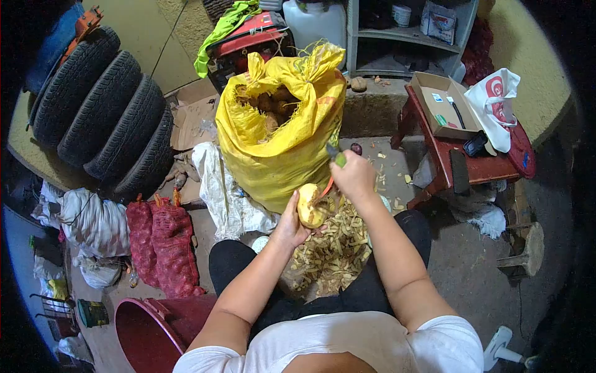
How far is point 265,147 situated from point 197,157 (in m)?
0.392

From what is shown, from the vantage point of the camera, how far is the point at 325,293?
30.00 inches

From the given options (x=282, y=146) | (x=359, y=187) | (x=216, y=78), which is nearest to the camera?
(x=359, y=187)

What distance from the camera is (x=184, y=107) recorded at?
1.104m

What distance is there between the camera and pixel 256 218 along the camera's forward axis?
2.700 feet

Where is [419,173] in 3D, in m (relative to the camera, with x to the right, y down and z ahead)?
(0.629, -0.082, 0.814)

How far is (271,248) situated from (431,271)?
2.783 feet

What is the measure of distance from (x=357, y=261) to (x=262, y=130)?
0.671m

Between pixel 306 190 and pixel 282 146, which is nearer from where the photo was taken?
pixel 306 190

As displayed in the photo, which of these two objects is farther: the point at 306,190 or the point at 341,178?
the point at 306,190

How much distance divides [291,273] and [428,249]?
0.694 metres

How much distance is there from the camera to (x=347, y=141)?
0.991m

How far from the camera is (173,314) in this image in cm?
38.4

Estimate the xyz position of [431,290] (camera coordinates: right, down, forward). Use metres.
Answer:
(0.227, 0.168, 0.223)

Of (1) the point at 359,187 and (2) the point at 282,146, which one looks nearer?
(1) the point at 359,187

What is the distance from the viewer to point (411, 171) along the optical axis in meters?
0.891

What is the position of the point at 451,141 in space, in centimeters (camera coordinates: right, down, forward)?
(53.8, -16.5, 47.8)

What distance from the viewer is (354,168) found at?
1.101 ft

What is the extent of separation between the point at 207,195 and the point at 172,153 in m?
0.532

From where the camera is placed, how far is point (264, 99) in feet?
2.166

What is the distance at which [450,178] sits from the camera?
0.447 meters

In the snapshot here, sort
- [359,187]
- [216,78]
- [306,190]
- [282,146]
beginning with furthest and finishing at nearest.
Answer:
[216,78]
[282,146]
[306,190]
[359,187]

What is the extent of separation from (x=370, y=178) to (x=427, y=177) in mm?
667
